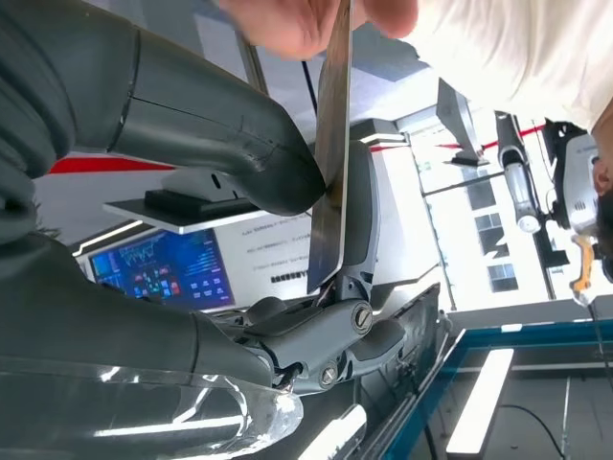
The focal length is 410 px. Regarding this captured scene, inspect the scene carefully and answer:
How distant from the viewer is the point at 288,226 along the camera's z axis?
629.5cm

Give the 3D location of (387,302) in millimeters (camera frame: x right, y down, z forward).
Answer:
(1098, 980, 5543)

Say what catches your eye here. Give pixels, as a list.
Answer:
- thin card (331, 144)

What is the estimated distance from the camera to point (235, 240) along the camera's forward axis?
677.0cm

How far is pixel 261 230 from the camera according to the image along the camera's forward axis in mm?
6508

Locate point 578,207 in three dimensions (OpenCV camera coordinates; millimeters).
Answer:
(1053, -87, 1559)

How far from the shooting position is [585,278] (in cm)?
157.1

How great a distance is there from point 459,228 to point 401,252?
1236 mm

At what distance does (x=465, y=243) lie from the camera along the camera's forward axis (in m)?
6.11

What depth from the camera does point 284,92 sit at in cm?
367.7

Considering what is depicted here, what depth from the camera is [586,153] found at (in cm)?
151.1

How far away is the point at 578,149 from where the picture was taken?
1.53 metres

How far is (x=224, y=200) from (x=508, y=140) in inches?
50.94
